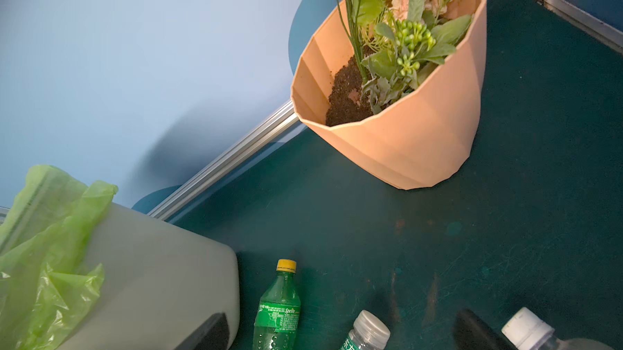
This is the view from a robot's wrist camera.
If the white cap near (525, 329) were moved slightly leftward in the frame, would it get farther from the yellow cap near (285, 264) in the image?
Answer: No.
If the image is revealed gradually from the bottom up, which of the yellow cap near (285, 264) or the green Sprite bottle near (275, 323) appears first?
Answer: The green Sprite bottle.
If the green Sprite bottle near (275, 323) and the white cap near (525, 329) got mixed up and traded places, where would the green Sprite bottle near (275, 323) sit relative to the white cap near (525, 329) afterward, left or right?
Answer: Right.
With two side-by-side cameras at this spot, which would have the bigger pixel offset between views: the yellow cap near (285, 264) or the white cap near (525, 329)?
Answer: The white cap.
